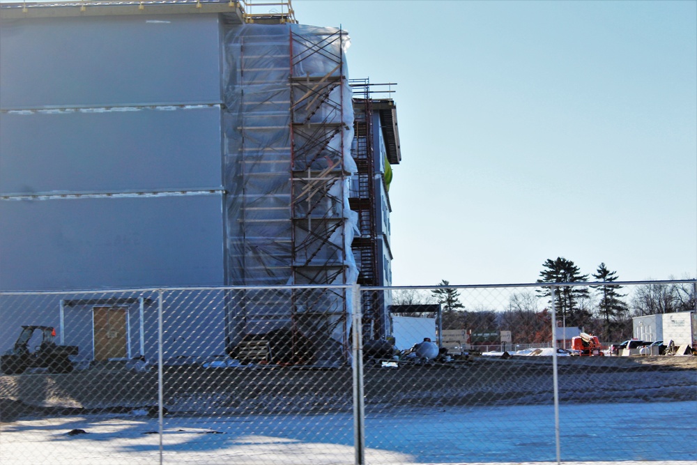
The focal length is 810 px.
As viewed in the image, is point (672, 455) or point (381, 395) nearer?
point (672, 455)

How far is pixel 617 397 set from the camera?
20141mm

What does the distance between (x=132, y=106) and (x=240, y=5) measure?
6.14 meters

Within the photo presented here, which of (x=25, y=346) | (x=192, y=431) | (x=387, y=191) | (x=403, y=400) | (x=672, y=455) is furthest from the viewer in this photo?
(x=387, y=191)

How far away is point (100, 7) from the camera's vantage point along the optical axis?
108 ft

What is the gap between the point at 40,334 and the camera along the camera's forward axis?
31.1 m

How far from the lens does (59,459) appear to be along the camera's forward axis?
461 inches

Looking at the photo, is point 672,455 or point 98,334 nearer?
point 672,455

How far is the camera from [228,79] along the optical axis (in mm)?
34219

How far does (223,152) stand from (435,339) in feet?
89.2

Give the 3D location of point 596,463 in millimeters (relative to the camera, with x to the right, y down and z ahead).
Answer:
(3209, 2989, 10523)

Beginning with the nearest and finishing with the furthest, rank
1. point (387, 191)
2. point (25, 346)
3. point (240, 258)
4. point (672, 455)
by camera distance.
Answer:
point (672, 455) → point (25, 346) → point (240, 258) → point (387, 191)

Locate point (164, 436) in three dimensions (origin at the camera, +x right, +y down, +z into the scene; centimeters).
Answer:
(-310, 345, 1376)

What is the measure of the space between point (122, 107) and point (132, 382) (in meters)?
14.6

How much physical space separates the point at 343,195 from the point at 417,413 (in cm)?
1738

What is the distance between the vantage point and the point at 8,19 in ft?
110

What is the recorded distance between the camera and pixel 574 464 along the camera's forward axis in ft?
34.3

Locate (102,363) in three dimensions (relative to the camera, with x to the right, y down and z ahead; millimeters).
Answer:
(-8939, 4754, 29562)

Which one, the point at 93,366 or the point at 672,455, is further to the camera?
the point at 93,366

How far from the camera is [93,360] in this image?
31.0 meters

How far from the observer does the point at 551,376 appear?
25.4m

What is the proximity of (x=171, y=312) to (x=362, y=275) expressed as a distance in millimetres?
21550

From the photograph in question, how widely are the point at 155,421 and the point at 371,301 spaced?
102 ft
